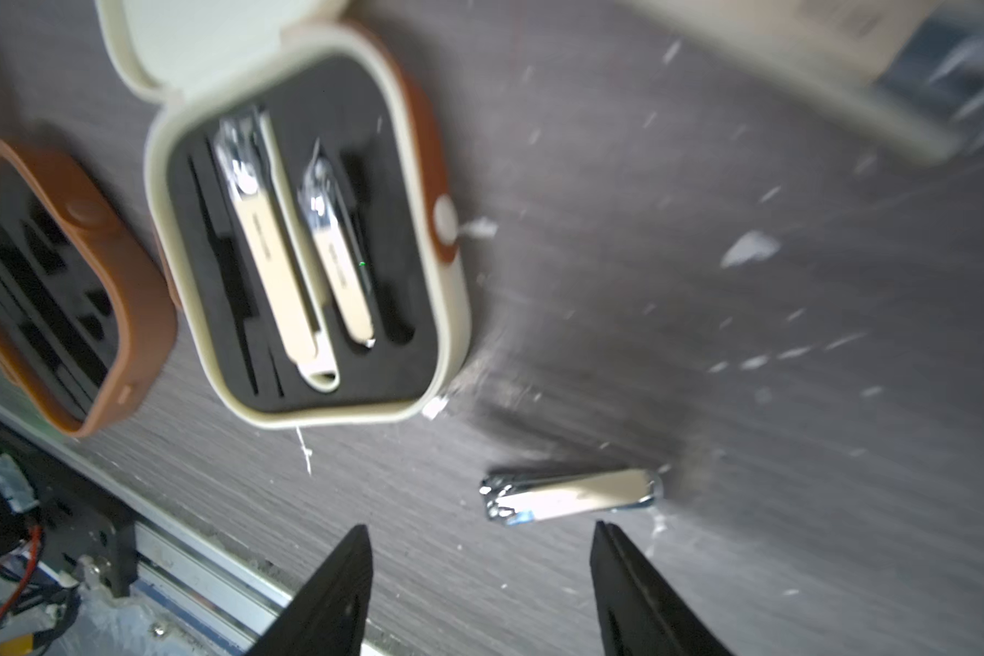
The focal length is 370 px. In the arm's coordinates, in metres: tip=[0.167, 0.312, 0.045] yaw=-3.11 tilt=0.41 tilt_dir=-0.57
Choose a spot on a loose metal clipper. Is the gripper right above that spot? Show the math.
Loose metal clipper: pixel (570, 503)
Going straight down, the gripper lands at: (534, 462)
Offset right in the picture: about 0.013 m
Offset up in the picture: about -0.010 m
Picture right, in the arm's axes = (cos(yaw), sin(yaw)) = (cos(-3.11), sin(-3.11)) = (-1.000, -0.032)
Picture up, in the arm's axes = (-sin(yaw), cos(yaw)) = (0.032, -1.000)
Move = offset right * picture right + offset up * picture up = 0.013 * (-1.000, -0.032) + (-0.010) * (0.032, -1.000) = (-0.013, 0.010) m
Target = tip + move = (0.167, 0.312) + (-0.013, 0.010) = (0.154, 0.322) m
Distance to move = sqrt((-0.013)^2 + 0.010^2) = 0.016 m
Lined up (within 0.02 m)? 0.016 < 0.02, so yes
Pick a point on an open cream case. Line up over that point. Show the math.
Open cream case: pixel (302, 239)
Going straight down, the gripper lands at: (534, 462)
Offset right in the picture: about -0.076 m
Offset up in the picture: about 0.069 m
Picture right, in the arm's axes = (cos(yaw), sin(yaw)) = (cos(-3.11), sin(-3.11)) = (-1.000, -0.032)
Picture up, in the arm's axes = (-sin(yaw), cos(yaw)) = (0.032, -1.000)
Move = offset right * picture right + offset up * picture up = -0.076 * (-1.000, -0.032) + 0.069 * (0.032, -1.000) = (0.078, -0.067) m
Target = tip + move = (0.167, 0.312) + (0.078, -0.067) = (0.245, 0.245) m
Distance to move = sqrt(0.078^2 + (-0.067)^2) = 0.103 m
Lined up before moving (within 0.02 m)? 0.103 >= 0.02, so no
